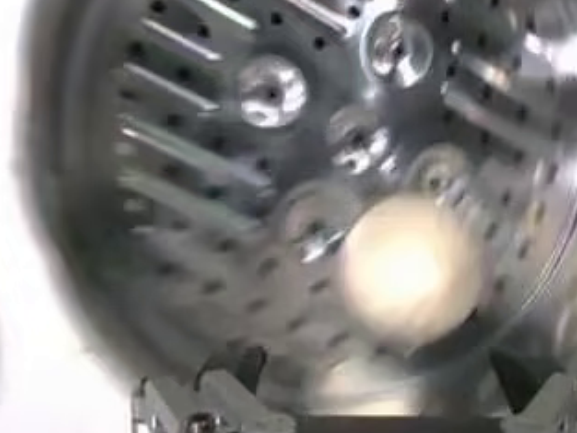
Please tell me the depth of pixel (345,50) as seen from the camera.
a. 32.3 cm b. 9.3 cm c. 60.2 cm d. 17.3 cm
a. 32.3 cm

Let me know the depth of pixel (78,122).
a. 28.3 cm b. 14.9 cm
a. 28.3 cm

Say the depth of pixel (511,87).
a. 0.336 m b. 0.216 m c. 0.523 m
a. 0.336 m

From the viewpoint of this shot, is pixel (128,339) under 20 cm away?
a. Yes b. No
b. No

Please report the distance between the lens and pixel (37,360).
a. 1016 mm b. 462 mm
b. 462 mm

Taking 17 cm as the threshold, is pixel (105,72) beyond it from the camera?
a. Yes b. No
a. Yes

